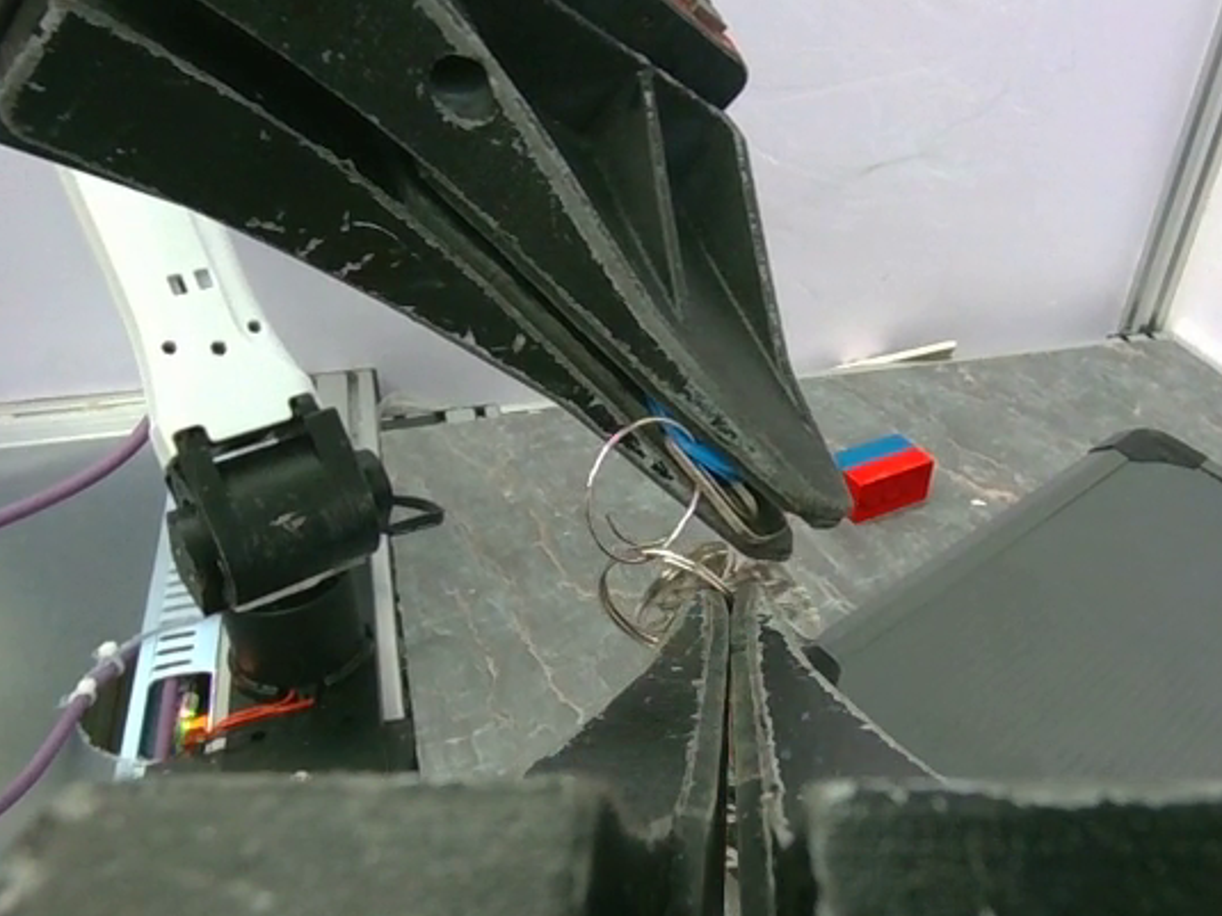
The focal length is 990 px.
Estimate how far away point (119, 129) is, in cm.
12.2
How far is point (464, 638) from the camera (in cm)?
54.0
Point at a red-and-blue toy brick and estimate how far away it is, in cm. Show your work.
Location: (885, 467)
Edge pixels: (875, 439), (898, 509)
Span in pixels = √((898 - 875)² + (509 - 439)²) = 74 px
Actual span ≈ 4.9 cm
Depth = focal length × actual span / span in pixels = 990 × 4.9 / 74 = 65.6 cm
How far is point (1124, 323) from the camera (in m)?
0.979
